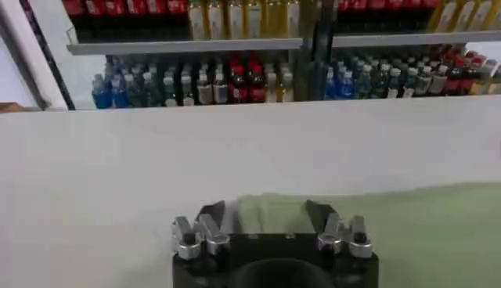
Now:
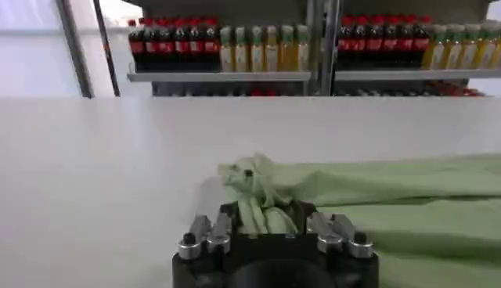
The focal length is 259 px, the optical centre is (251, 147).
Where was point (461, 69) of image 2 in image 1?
[469, 31]
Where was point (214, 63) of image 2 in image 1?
[181, 27]
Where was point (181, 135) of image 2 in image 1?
[142, 230]
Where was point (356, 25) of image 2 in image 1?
out of view
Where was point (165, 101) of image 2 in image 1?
[114, 120]
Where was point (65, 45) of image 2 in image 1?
out of view
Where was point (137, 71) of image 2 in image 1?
[80, 41]
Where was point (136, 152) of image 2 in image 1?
out of view
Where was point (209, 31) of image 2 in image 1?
out of view
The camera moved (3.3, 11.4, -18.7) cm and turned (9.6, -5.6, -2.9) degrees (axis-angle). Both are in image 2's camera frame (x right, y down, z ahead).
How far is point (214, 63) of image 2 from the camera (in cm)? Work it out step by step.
In image 1: (181, 27)
Lens distortion: small
Without the rotation = (181, 27) rotated by (-9.6, 5.6, 2.9) degrees = (215, 76)
Parallax in y = 76 - 63 = 13 px
Pixels from centre = 76 - 147 = -71 px
Depth = (focal length * move down - pixels from centre * move ahead) / parallax = (259 * 11.4 - (-71) * (-18.7)) / 13 = (2952.6 - 1327.7) / 13 = 1624.9 / 13 = 125.0 cm
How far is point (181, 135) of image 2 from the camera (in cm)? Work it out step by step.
In image 1: (142, 230)
Lens distortion: small
Without the rotation = (142, 230) rotated by (-9.6, 5.6, 2.9) degrees = (159, 271)
Parallax in y = 271 - 135 = 136 px
Pixels from centre = 271 - 147 = 124 px
Depth = (focal length * move down - pixels from centre * move ahead) / parallax = (259 * 11.4 - 124 * (-18.7)) / 136 = (2952.6 - (-2318.8)) / 136 = 5271.4 / 136 = 38.8 cm
